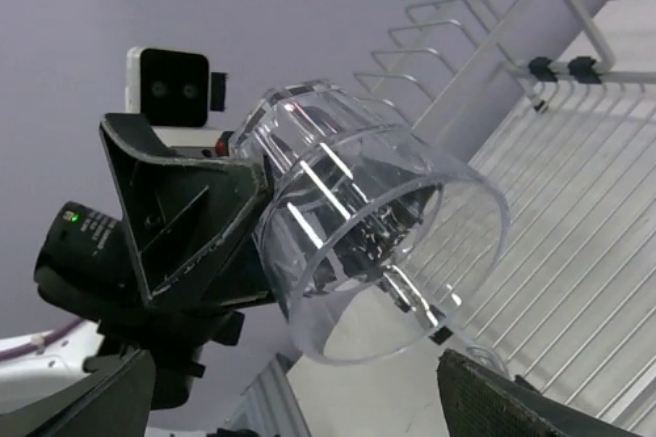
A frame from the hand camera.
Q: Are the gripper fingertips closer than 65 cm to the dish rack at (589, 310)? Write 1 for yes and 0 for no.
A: 1
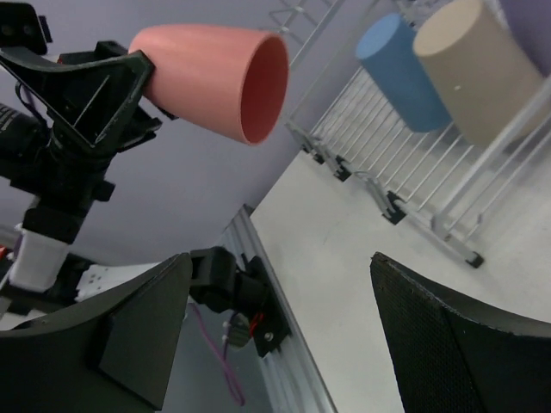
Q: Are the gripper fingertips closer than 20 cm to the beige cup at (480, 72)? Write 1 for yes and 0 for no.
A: 0
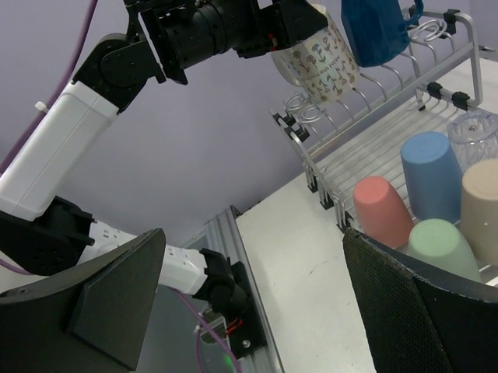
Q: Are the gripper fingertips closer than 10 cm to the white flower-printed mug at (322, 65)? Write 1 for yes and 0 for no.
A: 0
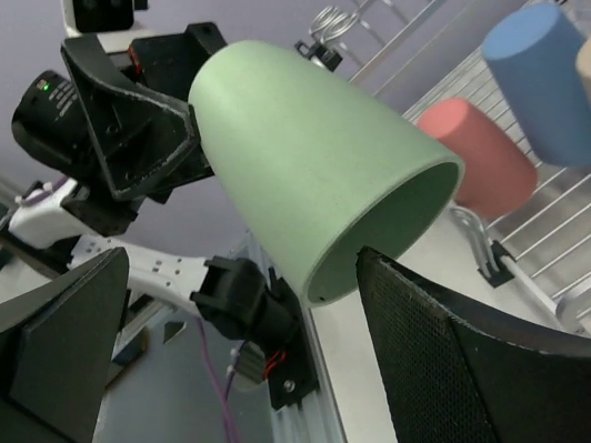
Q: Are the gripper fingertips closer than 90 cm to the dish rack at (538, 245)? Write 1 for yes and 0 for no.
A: 1
